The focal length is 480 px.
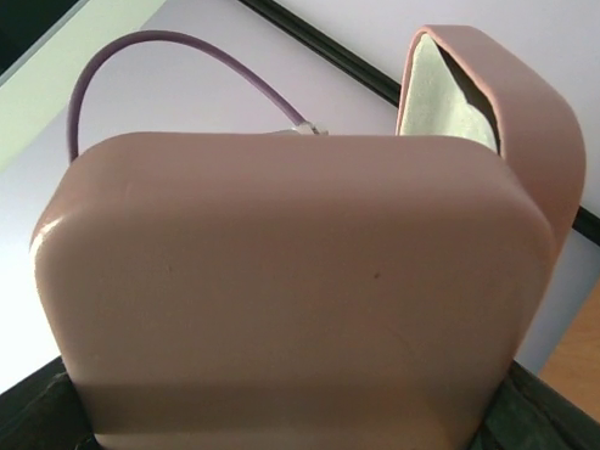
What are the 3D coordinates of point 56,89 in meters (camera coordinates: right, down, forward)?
(-0.567, -0.315, 1.064)

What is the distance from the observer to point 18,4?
224.5 cm

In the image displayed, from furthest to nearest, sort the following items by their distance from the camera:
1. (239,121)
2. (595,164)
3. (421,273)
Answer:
(239,121), (595,164), (421,273)

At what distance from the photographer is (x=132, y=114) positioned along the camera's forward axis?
2.879 ft

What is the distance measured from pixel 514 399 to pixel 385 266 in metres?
0.031

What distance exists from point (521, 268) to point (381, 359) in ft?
0.072

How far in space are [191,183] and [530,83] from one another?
0.064 m

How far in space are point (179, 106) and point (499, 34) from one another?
554mm

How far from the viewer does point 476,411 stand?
76mm

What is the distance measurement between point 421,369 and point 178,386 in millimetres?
35

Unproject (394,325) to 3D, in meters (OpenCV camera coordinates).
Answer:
(0.012, 0.013, 0.064)

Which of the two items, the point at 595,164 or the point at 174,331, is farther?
the point at 595,164

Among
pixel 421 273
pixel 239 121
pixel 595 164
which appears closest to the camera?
pixel 421 273

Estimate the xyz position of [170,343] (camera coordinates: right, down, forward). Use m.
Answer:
(-0.017, 0.016, 0.064)

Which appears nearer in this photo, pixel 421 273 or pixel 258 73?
pixel 421 273

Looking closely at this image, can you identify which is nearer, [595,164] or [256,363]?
[256,363]

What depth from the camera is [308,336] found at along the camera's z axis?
6.4 centimetres

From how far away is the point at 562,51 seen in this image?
23.11 inches

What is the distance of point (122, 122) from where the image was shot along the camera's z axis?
2.873 feet

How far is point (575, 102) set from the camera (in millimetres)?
645

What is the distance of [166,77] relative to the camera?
34.98 inches

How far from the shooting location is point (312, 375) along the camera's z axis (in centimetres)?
6.8

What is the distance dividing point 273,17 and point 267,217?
931mm
